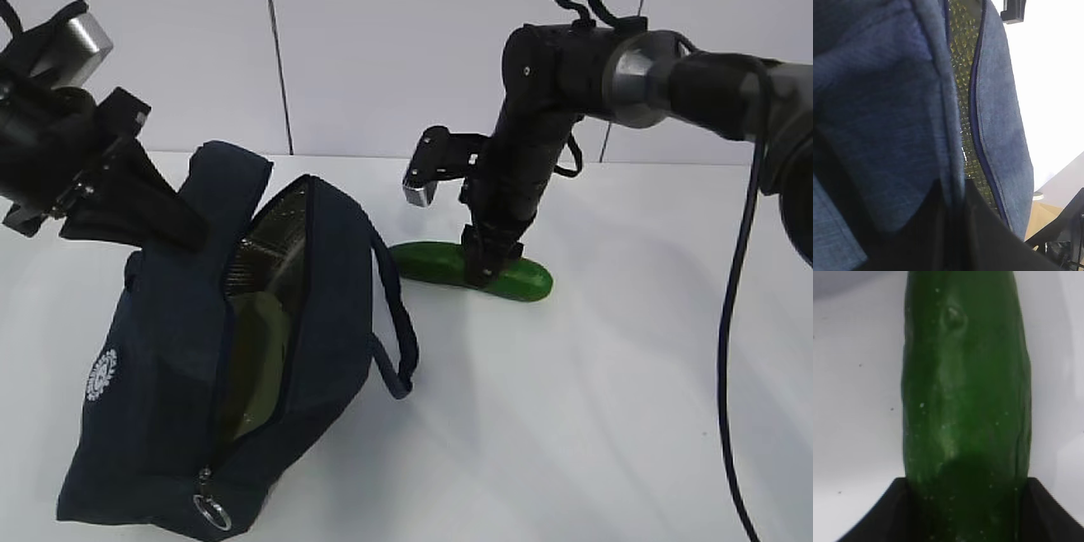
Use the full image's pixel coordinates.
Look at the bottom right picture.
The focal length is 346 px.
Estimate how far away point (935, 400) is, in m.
0.097
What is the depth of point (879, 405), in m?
0.133
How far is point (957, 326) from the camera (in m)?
0.094
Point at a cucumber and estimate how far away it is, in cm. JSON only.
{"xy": [967, 398], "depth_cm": 9.6}
